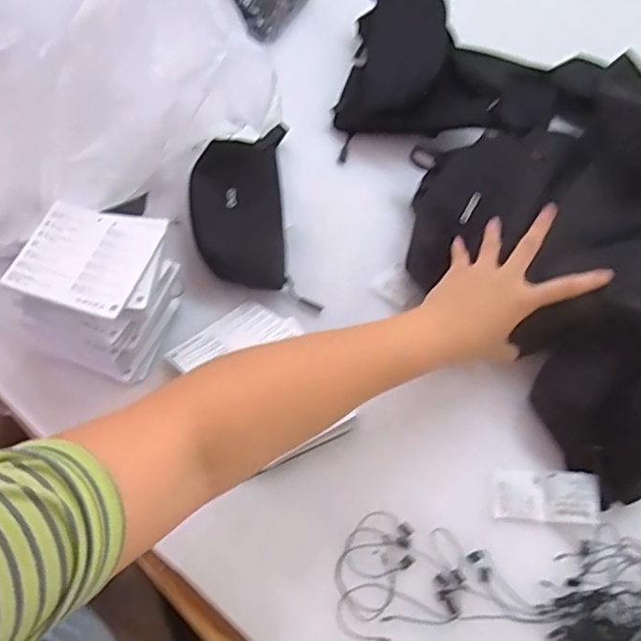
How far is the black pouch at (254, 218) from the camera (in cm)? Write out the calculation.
Endpoints: (278, 123), (317, 311)
Actual span ≈ 19.8 cm
Span in the image = √((317 - 278)² + (311 - 123)²) = 192 px
Focal length ≈ 590 px
Distance = focal length · actual span / span in the image = 590 · 19.8 / 192 = 60.8 cm
